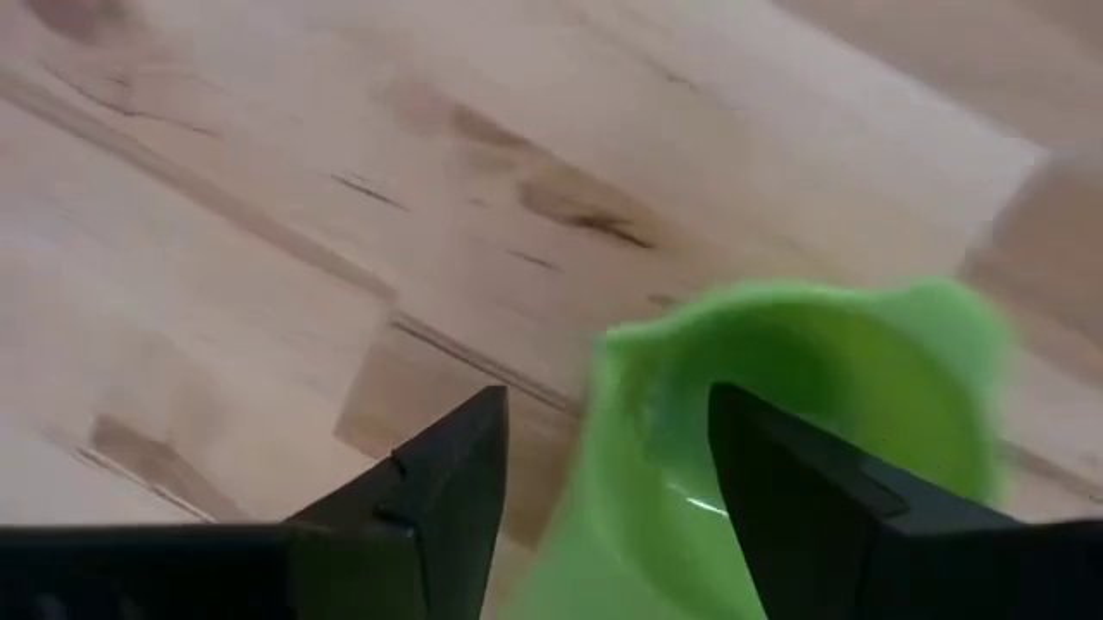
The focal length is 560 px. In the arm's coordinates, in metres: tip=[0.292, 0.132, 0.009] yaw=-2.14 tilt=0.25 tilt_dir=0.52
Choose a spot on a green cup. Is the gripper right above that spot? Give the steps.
Green cup: pixel (874, 362)
Going straight down, the gripper lands at: (625, 378)
Error right in the picture ≈ 0.052 m
Error up in the picture ≈ 0.006 m
Picture right, in the arm's axes = (cos(yaw), sin(yaw)) = (cos(-2.14), sin(-2.14)) = (-0.539, -0.842)
Picture up, in the arm's axes = (-sin(yaw), cos(yaw)) = (0.842, -0.539)
Move = error right * picture right + error up * picture up = 0.052 * (-0.539, -0.842) + 0.006 * (0.842, -0.539) = (-0.023, -0.047) m
New position = tip + move = (0.292, 0.132) + (-0.023, -0.047) = (0.269, 0.085) m
Distance to move = sqrt((-0.023)^2 + (-0.047)^2) = 0.052 m
Lined up (within 0.02 m)? 0.052 >= 0.02, so no
